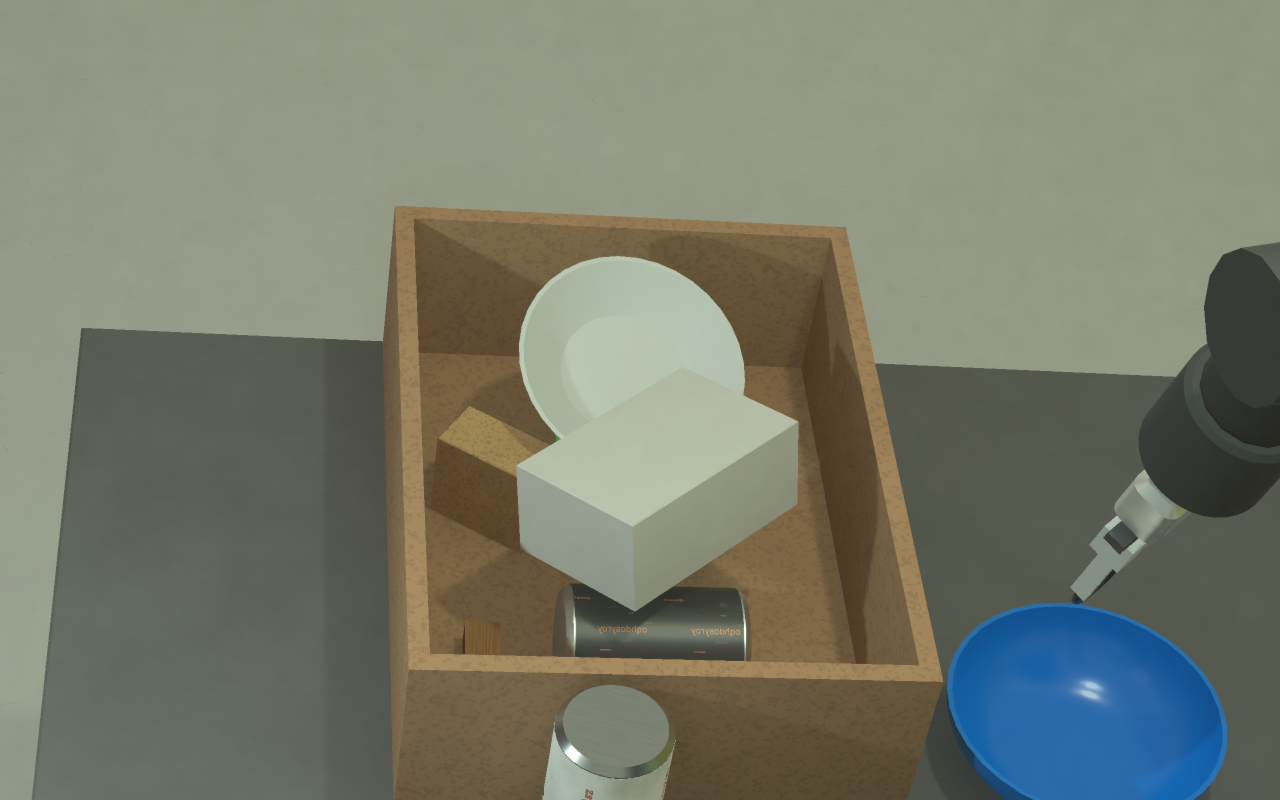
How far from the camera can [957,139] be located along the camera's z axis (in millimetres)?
3200

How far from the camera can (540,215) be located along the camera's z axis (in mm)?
1815

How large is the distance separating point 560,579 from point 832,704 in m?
0.244

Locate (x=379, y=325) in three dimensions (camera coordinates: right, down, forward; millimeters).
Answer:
(-266, -76, 2836)

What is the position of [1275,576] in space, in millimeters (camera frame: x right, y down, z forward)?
(419, 116, 1829)

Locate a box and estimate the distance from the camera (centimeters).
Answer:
(657,487), 159.1 centimeters

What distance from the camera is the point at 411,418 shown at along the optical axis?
5.440ft

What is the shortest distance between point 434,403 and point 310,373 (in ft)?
0.284

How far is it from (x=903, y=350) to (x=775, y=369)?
1019 millimetres

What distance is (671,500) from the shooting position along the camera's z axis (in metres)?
1.580

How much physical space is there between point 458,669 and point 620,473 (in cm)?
16.2

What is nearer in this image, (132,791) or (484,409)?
(132,791)

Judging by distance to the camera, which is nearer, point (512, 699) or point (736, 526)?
point (512, 699)

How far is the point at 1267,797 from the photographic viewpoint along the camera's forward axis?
1686mm

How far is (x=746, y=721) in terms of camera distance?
5.140 feet

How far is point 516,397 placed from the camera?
185.6 cm

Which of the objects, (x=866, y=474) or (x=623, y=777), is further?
(x=866, y=474)

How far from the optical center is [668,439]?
5.357 ft
